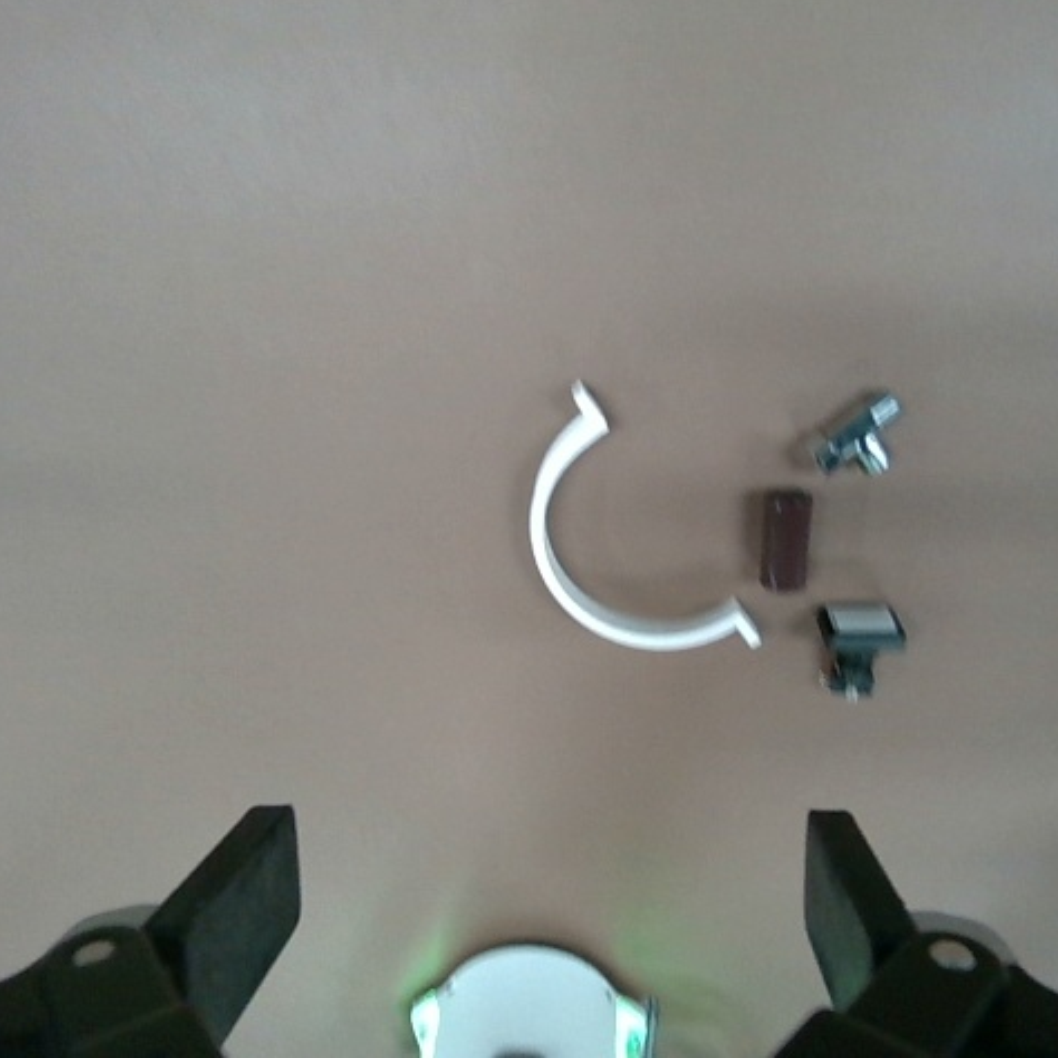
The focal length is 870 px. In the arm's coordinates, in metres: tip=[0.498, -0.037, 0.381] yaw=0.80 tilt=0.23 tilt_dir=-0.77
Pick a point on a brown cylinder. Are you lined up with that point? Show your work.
Brown cylinder: at (784, 505)
Going straight down, the gripper lands at: (586, 440)
Gap right in the picture ≈ 0.119 m
Gap up in the picture ≈ -0.042 m
Picture right, in the arm's axes = (cos(yaw), sin(yaw)) = (cos(0.80), sin(0.80)) = (0.697, 0.717)
Picture up, in the arm's axes = (-sin(yaw), cos(yaw)) = (-0.717, 0.697)
Move = gap right * picture right + gap up * picture up = 0.119 * (0.697, 0.717) + (-0.042) * (-0.717, 0.697) = (0.113, 0.056) m
Goal = tip + move = (0.498, -0.037) + (0.113, 0.056) = (0.611, 0.019) m
Length of the move = sqrt(0.113^2 + 0.056^2) = 0.126 m
Lined up (within 0.02 m)? 0.126 >= 0.02, so no
